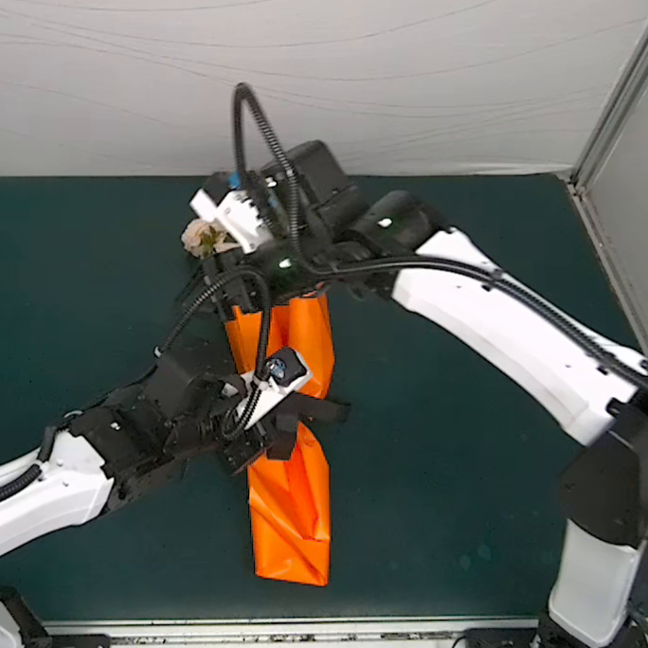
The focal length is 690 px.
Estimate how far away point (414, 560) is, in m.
0.829
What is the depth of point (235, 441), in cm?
72.2
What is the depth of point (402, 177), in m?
1.242
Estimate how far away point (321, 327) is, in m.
0.936
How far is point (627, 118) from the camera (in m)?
1.145
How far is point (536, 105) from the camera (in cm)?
117.3
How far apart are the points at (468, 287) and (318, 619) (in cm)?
48.8
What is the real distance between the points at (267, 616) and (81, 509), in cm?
35.3
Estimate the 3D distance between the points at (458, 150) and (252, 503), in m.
0.757
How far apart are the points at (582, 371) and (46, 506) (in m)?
0.403
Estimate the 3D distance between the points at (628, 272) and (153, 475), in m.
0.945
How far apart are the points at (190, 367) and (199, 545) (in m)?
0.336
